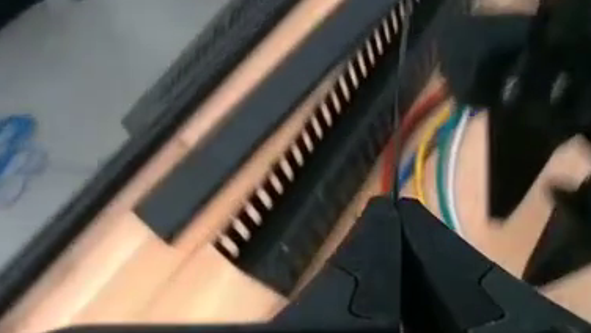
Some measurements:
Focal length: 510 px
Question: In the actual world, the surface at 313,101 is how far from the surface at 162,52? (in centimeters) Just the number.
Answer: 155.3

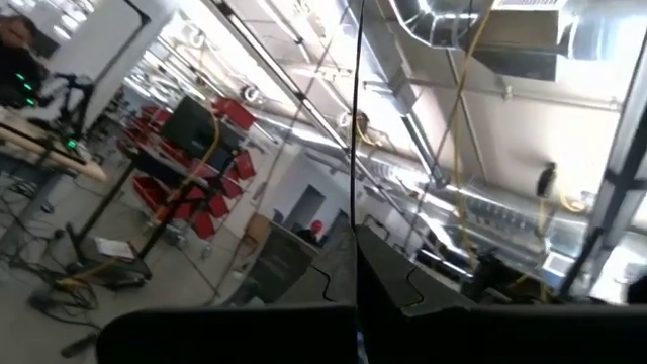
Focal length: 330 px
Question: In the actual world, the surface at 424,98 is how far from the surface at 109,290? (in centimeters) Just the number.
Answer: 335.2

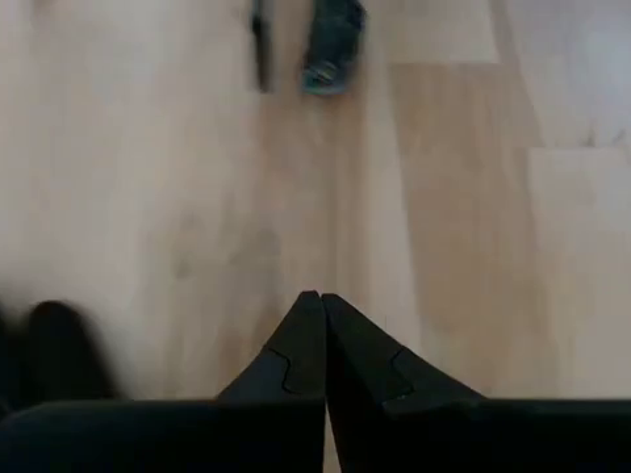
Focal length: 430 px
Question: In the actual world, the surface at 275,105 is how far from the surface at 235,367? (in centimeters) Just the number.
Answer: 9.1

